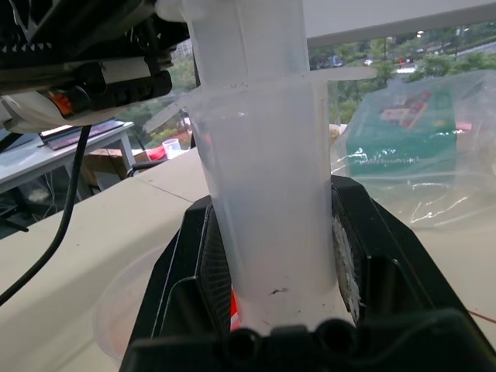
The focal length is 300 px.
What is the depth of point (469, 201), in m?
0.303
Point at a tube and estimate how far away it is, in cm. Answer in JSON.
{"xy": [266, 209], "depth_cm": 7.4}
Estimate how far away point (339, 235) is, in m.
0.076
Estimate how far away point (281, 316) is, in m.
0.085
